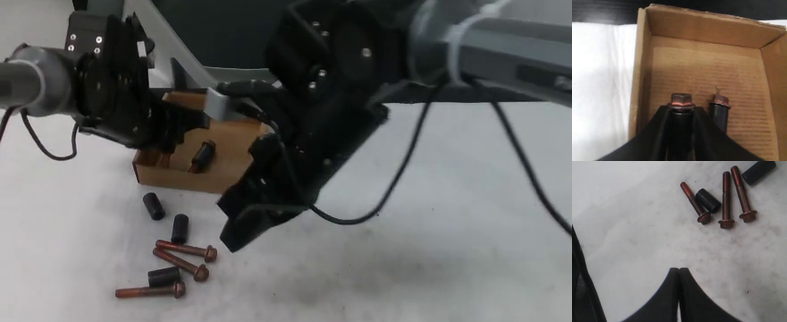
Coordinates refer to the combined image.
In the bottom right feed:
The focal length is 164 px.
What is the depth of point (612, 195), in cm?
32.0
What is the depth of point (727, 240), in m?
0.21
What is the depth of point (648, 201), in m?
0.28
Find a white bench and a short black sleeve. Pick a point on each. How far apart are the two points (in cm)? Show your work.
White bench: at (622, 211), depth ≈ 30.5 cm
Short black sleeve: at (708, 201), depth ≈ 21.1 cm
Gap across the image ≈ 14.3 cm
Depth gap = 30.5 - 21.1 = 9.4 cm
Straight-line distance = √(gap across the image² + depth gap²) = √(14.3² + 9.4²) = 17.1 cm
